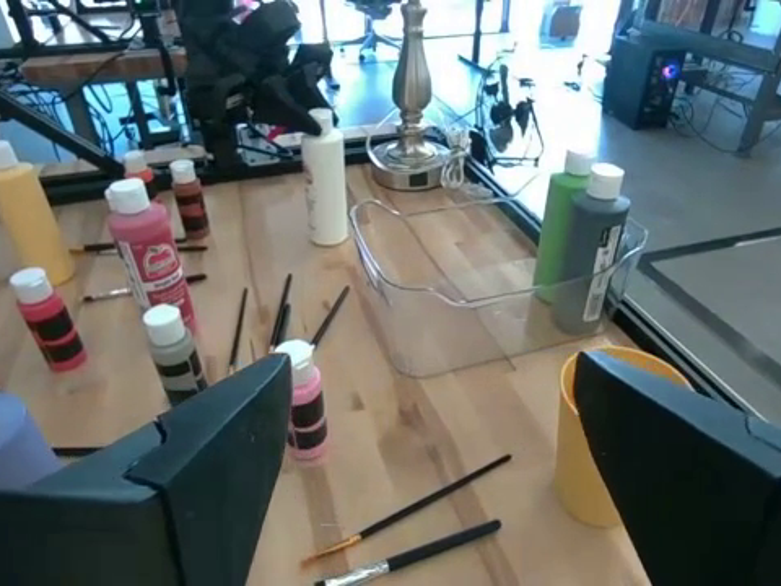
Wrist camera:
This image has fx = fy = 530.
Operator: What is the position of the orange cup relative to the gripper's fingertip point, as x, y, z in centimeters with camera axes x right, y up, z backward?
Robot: (11.2, -11.2, -23.7)
